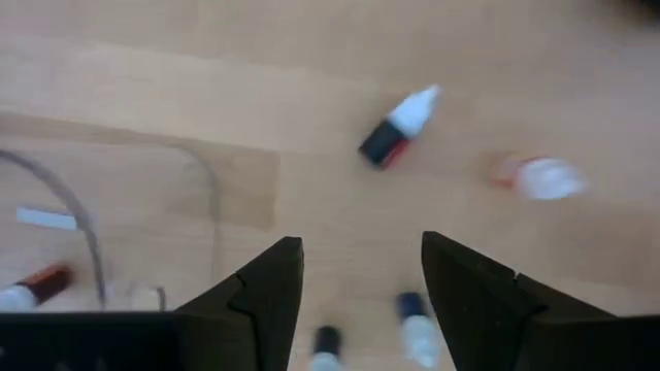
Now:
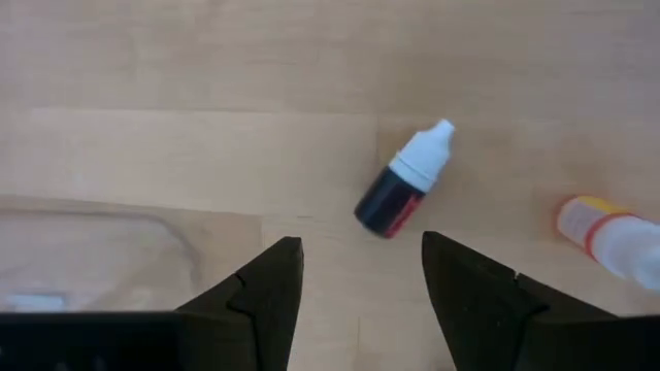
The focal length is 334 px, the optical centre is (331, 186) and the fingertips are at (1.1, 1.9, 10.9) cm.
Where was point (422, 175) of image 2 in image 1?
[410, 126]
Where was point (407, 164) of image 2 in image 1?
[400, 116]
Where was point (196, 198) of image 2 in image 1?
[226, 133]
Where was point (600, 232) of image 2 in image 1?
[523, 170]
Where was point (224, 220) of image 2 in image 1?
[247, 153]
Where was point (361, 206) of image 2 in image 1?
[363, 144]
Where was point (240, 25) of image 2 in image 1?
out of view
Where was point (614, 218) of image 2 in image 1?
[532, 162]
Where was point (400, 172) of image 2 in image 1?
[395, 121]
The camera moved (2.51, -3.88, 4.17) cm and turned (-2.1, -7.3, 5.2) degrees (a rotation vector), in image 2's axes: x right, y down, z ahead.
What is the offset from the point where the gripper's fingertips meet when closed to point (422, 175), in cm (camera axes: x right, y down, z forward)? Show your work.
In image 1: (410, 126)
Lens distortion: small
Corrected for the turn = (410, 126) rotated by (2.1, 7.3, -5.2) degrees = (451, 101)
Disparity in y = 101 - 175 = -74 px
Pixels from centre = 101 - 186 = -85 px
Depth = (focal length * move down - pixels from centre * move ahead) / disparity = (334 * (-3.88) - (-85) * 4.17) / (-74) = (-1295.92 - (-354.45)) / (-74) = -941.47 / (-74) = 12.7 cm
Right of the camera = (x - centre x) * depth / focal length = (422 - 331) * 12.7 / 334 = 3.5 cm
Down from the camera = (y - centre y) * depth / focal length = (175 - 186) * 12.7 / 334 = -0.4 cm
From the fingertips = (right, down, depth) - fingertips = (3.5, -0.4, 12.7) - (1.1, 1.9, 10.9) = (2.4, -2.3, 1.8) cm
Would closing now pinch that exact spot? no
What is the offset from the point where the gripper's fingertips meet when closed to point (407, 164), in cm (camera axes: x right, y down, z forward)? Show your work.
In image 1: (400, 116)
Lens distortion: small
Corrected for the turn = (400, 116) rotated by (2.1, 7.3, -5.2) degrees = (439, 92)
Disparity in y = 92 - 164 = -72 px
Pixels from centre = 92 - 186 = -94 px
Depth = (focal length * move down - pixels from centre * move ahead) / disparity = (334 * (-3.88) - (-94) * 4.17) / (-72) = (-1295.92 - (-391.98)) / (-72) = -903.94 / (-72) = 12.6 cm
Right of the camera = (x - centre x) * depth / focal length = (407 - 331) * 12.6 / 334 = 2.9 cm
Down from the camera = (y - centre y) * depth / focal length = (164 - 186) * 12.6 / 334 = -0.8 cm
From the fingertips = (right, down, depth) - fingertips = (2.9, -0.8, 12.6) - (1.1, 1.9, 10.9) = (1.8, -2.7, 1.7) cm
Would closing now pinch that exact spot? no
